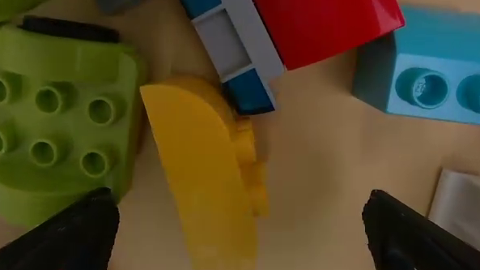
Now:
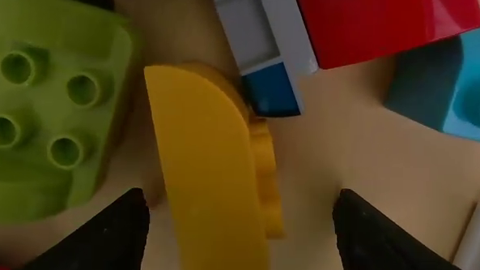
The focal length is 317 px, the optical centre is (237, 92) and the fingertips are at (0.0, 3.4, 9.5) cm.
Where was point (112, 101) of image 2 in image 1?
[127, 117]
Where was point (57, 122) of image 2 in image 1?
[84, 140]
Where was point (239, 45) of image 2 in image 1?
[218, 58]
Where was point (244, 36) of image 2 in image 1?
[221, 50]
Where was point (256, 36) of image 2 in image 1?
[230, 48]
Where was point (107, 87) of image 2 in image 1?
[120, 106]
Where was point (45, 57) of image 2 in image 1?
[68, 89]
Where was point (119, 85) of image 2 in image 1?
[130, 103]
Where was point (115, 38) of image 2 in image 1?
[120, 64]
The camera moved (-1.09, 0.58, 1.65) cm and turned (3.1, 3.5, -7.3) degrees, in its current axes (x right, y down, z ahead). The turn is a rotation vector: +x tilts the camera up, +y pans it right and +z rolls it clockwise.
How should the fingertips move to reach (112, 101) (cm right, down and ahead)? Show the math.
Same point in image 1: (127, 117)
Lens distortion: small
Corrected for the turn = (127, 117) rotated by (-3.1, -3.5, 7.3) degrees = (101, 119)
Shift in y = 119 - 101 = 18 px
Pixels from centre = 119 - 92 = 27 px
Depth = (focal length · move down - pixels from centre · move ahead) / shift = (317 · 0.58 - 27 · 1.65) / 18 = (183.86 - 44.55) / 18 = 139.31 / 18 = 7.7 cm
Right of the camera = (x - centre x) · depth / focal length = (112 - 237) · 7.7 / 317 = -3.0 cm
Down from the camera = (y - centre y) · depth / focal length = (101 - 92) · 7.7 / 317 = 0.2 cm
From the fingertips = (right, down, depth) - fingertips = (-3.0, 0.2, 7.7) - (0.0, 3.4, 9.5) = (-3.0, -3.2, -1.8) cm
Between the fingers? no
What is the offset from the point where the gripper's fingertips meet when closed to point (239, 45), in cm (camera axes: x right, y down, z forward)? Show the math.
Same point in image 1: (218, 58)
Lens distortion: small
Corrected for the turn = (218, 58) rotated by (-3.1, -3.5, 7.3) degrees = (202, 72)
Shift in x = 202 - 239 = -37 px
Pixels from centre = 202 - 237 = -35 px
Depth = (focal length · move right - pixels from centre · move ahead) / shift = (317 · (-1.09) - (-35) · 1.65) / (-37) = (-345.53 - (-57.75)) / (-37) = -287.78 / (-37) = 7.8 cm
Right of the camera = (x - centre x) · depth / focal length = (239 - 237) · 7.8 / 317 = 0.0 cm
Down from the camera = (y - centre y) · depth / focal length = (45 - 92) · 7.8 / 317 = -1.2 cm
From the fingertips = (right, down, depth) - fingertips = (0.0, -1.2, 7.8) - (0.0, 3.4, 9.5) = (0.0, -4.6, -1.7) cm
Between the fingers? no
